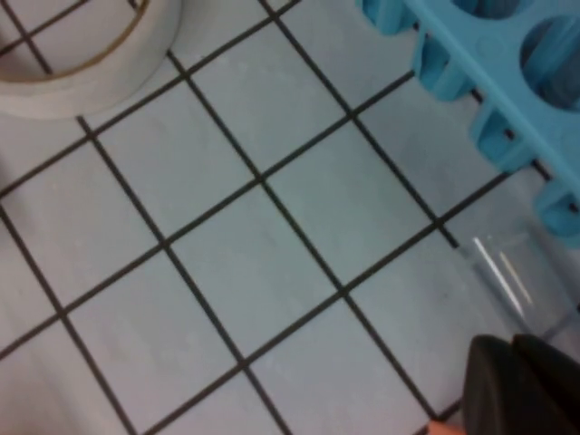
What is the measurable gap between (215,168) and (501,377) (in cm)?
19.1

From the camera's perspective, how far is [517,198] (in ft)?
0.844

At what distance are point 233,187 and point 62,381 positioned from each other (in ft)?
0.374

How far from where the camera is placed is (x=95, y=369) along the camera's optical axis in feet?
0.793

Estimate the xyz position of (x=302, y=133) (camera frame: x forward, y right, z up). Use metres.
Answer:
(0.266, 0.010, 0.044)

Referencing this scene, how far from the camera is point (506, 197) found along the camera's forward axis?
0.258 metres

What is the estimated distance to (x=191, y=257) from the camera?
0.252 m

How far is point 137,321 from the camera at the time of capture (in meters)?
0.244

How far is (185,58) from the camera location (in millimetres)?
272

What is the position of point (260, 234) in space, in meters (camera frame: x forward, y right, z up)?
(0.254, -0.010, -0.004)

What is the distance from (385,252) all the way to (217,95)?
0.365 feet

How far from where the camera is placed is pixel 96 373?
241 mm

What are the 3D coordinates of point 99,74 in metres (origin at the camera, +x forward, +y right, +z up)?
(0.261, -0.087, 0.071)

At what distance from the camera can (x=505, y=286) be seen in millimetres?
249

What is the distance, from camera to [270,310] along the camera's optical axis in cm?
24.5

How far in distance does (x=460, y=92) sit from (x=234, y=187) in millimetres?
117

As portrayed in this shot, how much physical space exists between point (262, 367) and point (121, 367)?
0.061 m

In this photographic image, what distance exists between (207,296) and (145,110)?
0.097 meters
